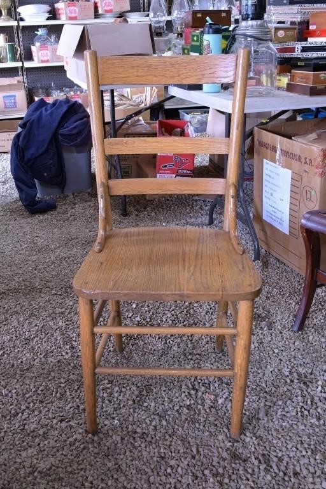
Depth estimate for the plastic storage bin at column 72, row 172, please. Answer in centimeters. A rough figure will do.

Around 421 cm

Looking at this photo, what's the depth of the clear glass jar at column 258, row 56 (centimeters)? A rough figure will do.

Around 330 cm

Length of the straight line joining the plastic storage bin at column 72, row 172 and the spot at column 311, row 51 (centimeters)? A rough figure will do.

Around 153 cm

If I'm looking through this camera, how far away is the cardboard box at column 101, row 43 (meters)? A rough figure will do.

Around 3.56 m

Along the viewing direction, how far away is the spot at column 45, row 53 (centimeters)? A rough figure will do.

Around 540 cm

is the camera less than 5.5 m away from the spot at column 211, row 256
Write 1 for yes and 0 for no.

1

